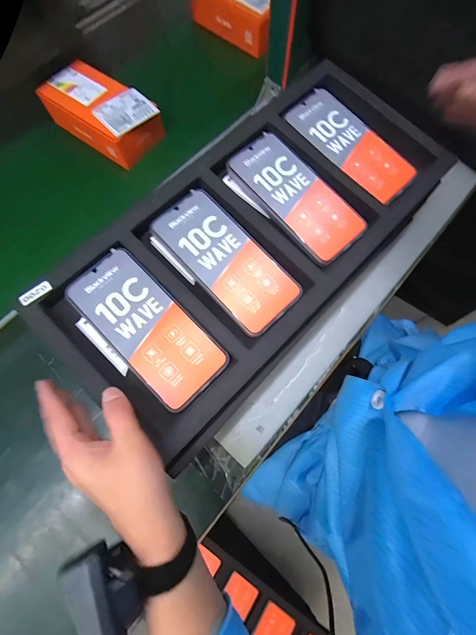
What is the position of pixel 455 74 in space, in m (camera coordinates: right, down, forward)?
(0.245, -0.273, 0.315)

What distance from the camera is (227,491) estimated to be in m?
0.360

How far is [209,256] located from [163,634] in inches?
12.38

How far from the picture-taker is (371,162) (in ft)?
1.148

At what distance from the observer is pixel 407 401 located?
0.948ft

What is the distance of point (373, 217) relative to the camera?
0.326 meters

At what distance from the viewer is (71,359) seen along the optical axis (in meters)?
0.269

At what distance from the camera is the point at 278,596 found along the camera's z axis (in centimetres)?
70.1

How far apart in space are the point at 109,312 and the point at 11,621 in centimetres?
38.3

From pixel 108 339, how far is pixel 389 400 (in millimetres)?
294

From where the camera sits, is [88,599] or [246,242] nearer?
[88,599]

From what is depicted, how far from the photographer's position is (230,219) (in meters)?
0.322

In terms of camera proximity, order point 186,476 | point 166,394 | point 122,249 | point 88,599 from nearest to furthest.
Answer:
point 88,599, point 166,394, point 122,249, point 186,476

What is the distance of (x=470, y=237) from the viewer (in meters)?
0.735

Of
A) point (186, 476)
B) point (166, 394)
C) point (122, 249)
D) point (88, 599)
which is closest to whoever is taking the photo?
point (88, 599)

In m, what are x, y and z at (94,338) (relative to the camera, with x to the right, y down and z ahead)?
(-0.150, 0.022, 0.294)

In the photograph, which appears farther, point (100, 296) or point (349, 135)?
point (349, 135)

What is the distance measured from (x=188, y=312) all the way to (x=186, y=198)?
0.451 ft

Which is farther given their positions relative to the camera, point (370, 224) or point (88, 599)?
point (370, 224)

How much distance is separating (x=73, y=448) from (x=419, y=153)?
487 mm

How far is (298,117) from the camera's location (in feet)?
1.189

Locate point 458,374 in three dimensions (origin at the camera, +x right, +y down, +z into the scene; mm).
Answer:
(201, 52, 255)

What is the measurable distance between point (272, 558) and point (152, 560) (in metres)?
0.970
